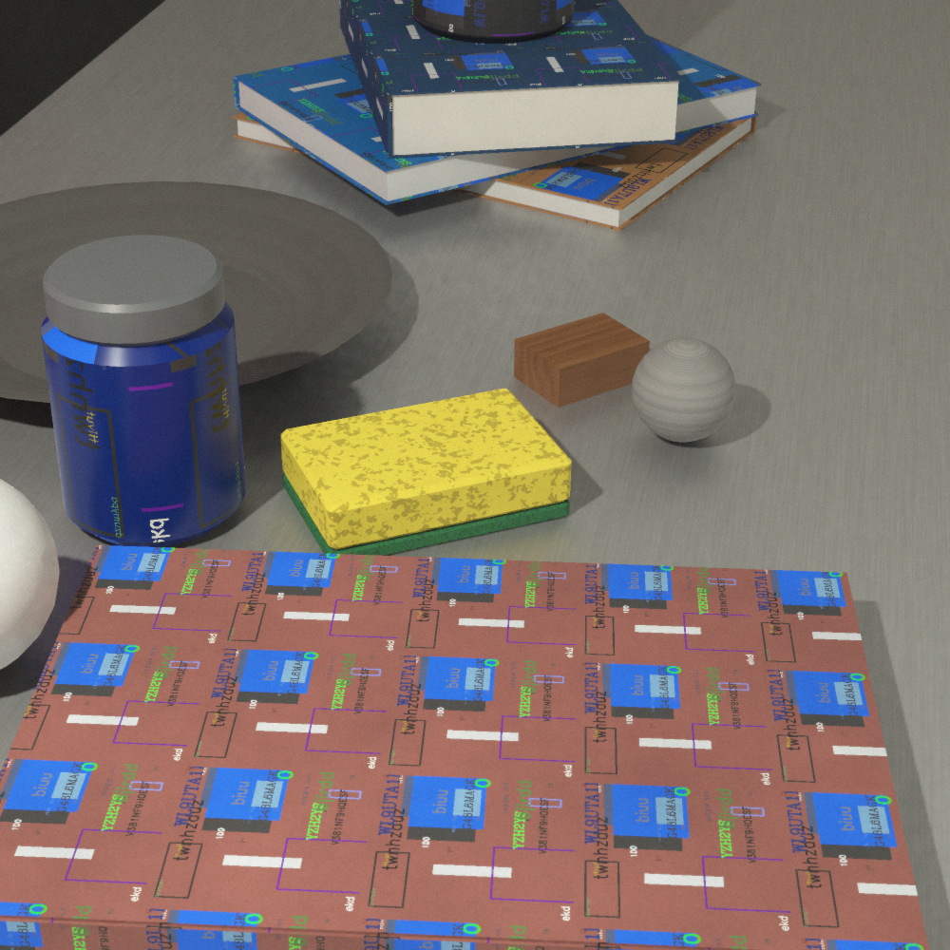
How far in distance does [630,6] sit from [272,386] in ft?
1.836

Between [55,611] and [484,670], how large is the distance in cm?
15.3

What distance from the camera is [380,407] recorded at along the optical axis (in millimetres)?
716

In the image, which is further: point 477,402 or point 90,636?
point 477,402

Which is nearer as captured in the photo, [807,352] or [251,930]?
[251,930]

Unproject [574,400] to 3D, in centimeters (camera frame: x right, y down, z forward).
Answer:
(4.0, -3.0, 72.0)

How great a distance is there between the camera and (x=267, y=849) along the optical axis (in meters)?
0.472

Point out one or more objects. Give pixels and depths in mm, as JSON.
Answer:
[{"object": "book", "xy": [510, 84], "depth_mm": 862}, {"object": "sponge", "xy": [425, 474], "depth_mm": 625}]

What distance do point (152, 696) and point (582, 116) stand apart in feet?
1.465

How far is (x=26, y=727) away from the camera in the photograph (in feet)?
1.686

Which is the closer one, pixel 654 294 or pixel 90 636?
pixel 90 636

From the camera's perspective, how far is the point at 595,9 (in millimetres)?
965

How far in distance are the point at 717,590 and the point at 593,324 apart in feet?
0.643

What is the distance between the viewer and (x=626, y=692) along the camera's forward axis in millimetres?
530

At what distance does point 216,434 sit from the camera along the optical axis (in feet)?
2.014

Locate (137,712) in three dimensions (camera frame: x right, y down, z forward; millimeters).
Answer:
(-98, 69, 520)

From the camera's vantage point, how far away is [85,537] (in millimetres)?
634

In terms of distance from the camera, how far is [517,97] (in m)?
0.863
